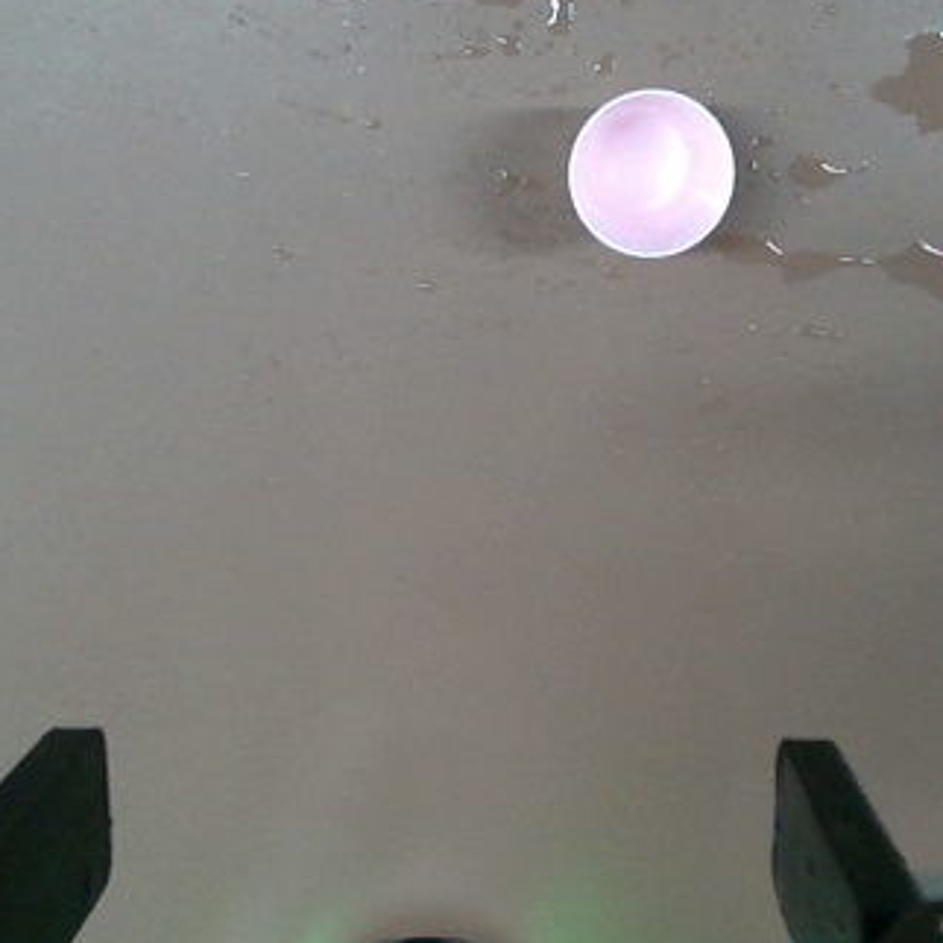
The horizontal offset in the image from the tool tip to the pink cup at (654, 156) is 8 cm right.
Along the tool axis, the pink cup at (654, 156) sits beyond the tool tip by 41 cm.
